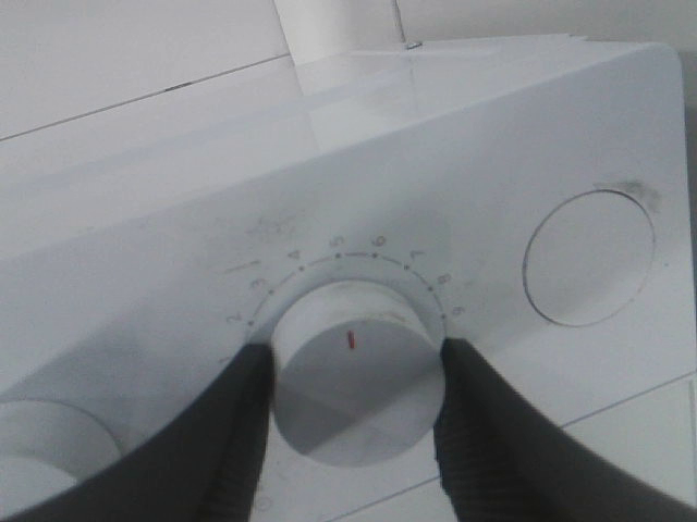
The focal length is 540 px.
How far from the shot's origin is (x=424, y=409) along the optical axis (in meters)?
0.11

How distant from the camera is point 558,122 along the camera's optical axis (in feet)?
0.39

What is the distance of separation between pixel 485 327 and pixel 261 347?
0.179ft

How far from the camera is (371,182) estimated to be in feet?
0.38

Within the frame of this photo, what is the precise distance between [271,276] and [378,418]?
0.04 meters

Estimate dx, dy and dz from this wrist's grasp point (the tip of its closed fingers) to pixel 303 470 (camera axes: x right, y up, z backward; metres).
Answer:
(-0.012, -0.025, -0.014)

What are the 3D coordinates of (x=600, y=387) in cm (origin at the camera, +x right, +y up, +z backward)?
(6.7, -3.9, -14.5)

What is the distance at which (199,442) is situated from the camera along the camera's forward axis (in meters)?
0.08

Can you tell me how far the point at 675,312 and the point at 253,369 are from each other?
111mm

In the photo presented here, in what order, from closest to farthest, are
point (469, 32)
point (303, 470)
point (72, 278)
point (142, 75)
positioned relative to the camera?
point (72, 278)
point (303, 470)
point (469, 32)
point (142, 75)

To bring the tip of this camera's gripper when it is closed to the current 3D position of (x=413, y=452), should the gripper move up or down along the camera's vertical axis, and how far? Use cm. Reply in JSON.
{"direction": "down", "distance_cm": 2.3}

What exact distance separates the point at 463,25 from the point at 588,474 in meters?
0.24

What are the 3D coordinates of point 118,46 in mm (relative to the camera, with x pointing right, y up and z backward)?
(-299, 252, -711)

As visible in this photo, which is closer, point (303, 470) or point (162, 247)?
point (162, 247)

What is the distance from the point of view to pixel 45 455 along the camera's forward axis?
10.2 cm

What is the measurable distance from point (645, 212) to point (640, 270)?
15mm

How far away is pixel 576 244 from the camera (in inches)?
5.11

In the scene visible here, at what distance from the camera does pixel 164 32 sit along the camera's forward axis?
0.73 meters

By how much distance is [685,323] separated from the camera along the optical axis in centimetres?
14.4

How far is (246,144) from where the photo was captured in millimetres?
146

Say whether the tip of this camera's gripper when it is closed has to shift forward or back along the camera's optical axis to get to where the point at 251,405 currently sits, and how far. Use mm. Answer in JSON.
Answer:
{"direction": "back", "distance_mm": 21}

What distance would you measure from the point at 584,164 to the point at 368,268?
54mm

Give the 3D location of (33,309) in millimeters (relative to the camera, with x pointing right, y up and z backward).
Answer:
(-63, -14, -109)

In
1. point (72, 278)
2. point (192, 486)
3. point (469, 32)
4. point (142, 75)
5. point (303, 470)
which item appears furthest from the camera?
point (142, 75)

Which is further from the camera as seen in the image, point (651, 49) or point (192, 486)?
point (651, 49)

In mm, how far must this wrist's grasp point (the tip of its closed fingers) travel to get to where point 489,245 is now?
44

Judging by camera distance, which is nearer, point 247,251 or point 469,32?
point 247,251
